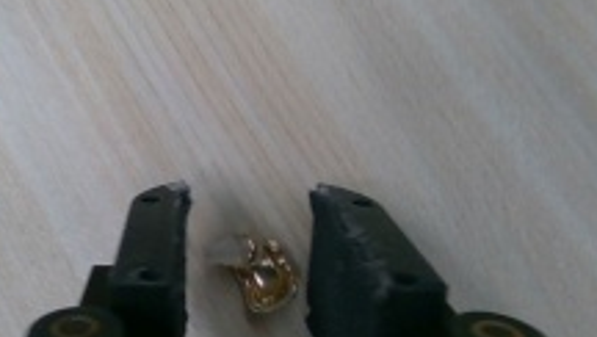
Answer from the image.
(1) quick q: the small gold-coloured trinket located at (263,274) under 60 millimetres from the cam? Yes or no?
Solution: No
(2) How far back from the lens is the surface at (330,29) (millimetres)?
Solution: 121 millimetres
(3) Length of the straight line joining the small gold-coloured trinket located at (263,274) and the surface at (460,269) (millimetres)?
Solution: 37 millimetres
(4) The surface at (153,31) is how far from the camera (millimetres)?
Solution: 119 millimetres
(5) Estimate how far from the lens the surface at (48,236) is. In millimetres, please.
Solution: 114 millimetres
